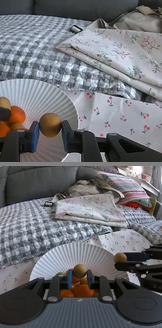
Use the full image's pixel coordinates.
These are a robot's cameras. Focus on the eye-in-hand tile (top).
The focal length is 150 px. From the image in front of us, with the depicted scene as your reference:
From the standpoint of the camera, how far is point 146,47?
15.90 inches

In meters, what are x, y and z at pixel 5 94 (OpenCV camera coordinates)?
(-0.146, 0.027, 0.265)

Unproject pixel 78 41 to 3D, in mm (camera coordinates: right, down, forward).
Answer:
(-4, -104, 390)

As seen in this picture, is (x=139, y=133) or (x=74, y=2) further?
(x=74, y=2)

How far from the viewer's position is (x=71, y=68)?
33.7 centimetres

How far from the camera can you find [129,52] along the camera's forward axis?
0.41m

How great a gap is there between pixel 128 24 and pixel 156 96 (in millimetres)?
315

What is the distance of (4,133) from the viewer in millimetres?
182

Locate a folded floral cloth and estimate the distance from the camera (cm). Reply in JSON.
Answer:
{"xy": [127, 56], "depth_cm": 38.7}

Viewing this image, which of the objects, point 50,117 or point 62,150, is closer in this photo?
point 50,117

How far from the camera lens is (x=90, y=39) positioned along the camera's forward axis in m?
0.42

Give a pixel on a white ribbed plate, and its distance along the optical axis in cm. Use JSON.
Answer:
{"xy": [35, 94], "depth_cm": 27.4}

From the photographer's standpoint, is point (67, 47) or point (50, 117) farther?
point (67, 47)

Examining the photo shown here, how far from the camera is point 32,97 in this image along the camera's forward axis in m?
0.27

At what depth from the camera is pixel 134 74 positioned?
1.073 ft

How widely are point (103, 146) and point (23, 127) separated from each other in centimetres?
16.6

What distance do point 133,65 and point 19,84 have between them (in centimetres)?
26.9

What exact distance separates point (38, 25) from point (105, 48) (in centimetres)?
35.0

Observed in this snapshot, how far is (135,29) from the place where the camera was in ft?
1.58
